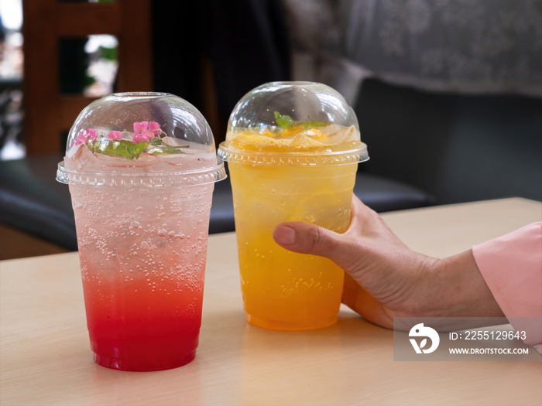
How much length does the cup rim at 142,177 have in inches? Answer: 4.0 inches
I want to know how far the cup rim at 142,177 is from the camera. Report lengths in inches. Answer: 23.8 inches
